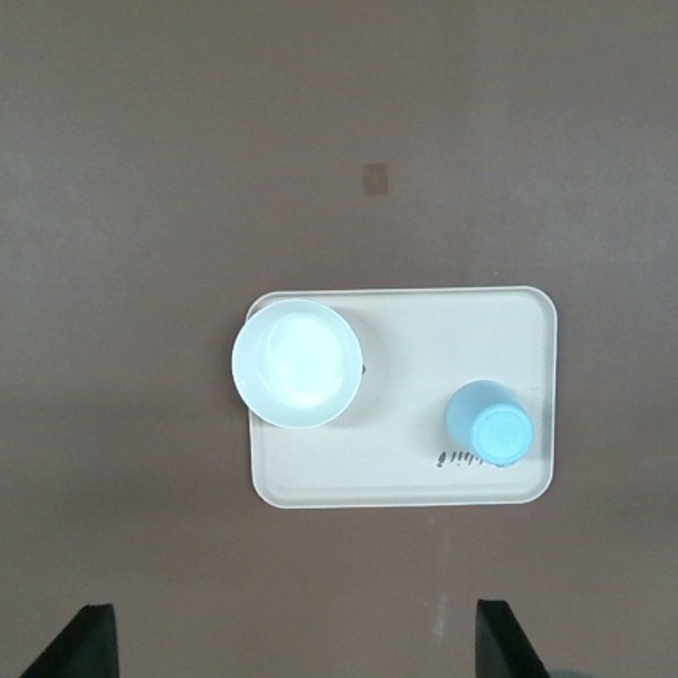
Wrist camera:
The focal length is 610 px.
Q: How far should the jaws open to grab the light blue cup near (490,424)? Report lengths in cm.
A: Roughly 6.5 cm.
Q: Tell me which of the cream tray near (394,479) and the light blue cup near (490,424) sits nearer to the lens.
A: The light blue cup.
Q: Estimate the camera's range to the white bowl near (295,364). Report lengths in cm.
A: Roughly 59.0 cm.
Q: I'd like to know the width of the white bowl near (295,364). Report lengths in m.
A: Roughly 0.121 m.
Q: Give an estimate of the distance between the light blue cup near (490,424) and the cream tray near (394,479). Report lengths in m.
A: Roughly 0.140 m.
